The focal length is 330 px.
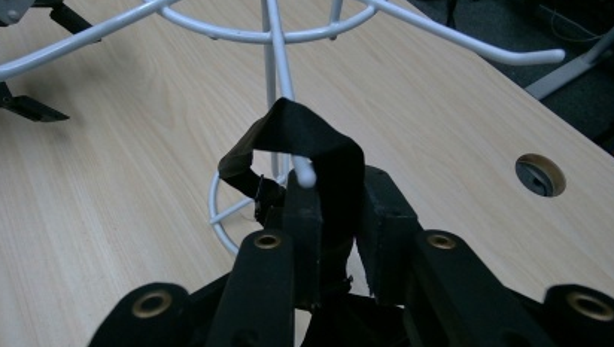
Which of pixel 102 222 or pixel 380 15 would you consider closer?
pixel 102 222

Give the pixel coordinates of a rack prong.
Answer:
[303,173]

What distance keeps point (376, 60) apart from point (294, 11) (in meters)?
0.13

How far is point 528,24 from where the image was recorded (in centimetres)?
131.7

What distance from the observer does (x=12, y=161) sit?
299mm

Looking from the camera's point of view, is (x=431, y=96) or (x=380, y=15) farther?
(x=380, y=15)

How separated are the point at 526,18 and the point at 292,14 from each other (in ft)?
4.52

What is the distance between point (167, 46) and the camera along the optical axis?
0.38 metres

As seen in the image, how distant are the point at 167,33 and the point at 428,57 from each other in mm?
319

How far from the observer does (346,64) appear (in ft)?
1.24

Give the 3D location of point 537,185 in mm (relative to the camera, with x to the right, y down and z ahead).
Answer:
(228, 12, 319)

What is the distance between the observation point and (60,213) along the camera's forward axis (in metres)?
0.28

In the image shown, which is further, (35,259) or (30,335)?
(35,259)

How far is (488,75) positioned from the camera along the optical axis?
380 millimetres

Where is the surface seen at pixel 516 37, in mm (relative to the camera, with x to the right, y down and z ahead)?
(832, -540, 1275)

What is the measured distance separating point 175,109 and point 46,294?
193mm

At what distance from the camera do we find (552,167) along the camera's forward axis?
328 millimetres

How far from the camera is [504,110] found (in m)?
0.35
